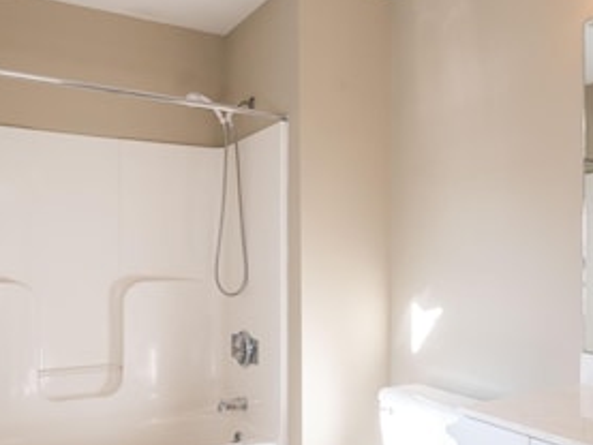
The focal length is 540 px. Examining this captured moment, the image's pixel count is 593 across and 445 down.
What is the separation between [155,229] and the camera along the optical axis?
9.99 ft

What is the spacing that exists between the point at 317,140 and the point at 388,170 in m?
0.41

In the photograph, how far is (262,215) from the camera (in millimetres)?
2746

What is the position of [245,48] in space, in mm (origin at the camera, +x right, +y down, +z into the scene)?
(-289, -957, 3033)

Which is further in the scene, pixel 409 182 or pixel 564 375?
pixel 409 182

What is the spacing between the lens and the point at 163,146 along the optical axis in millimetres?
3071

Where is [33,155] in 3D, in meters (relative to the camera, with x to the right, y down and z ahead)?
(-1.34, -0.34, 2.75)

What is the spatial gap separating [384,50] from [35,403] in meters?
2.45

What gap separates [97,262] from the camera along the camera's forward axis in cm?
288

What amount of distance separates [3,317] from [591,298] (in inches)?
100

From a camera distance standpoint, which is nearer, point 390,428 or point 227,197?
point 390,428

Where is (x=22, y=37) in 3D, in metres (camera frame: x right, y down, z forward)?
(-1.40, -0.94, 2.78)

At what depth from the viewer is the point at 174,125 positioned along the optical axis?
10.4 ft

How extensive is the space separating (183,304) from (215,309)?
0.64ft

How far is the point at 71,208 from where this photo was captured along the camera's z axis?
2828mm

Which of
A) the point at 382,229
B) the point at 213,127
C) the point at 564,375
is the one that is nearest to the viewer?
the point at 564,375

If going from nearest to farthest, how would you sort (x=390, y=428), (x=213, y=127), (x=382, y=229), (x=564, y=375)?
(x=564, y=375)
(x=390, y=428)
(x=382, y=229)
(x=213, y=127)

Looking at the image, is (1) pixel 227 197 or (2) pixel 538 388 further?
(1) pixel 227 197

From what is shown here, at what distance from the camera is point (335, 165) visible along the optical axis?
2538 mm

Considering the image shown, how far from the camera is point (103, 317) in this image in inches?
113

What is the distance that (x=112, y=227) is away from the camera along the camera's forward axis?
2.93m

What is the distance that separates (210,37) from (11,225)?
1.56m

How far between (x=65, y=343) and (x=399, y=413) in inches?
68.0
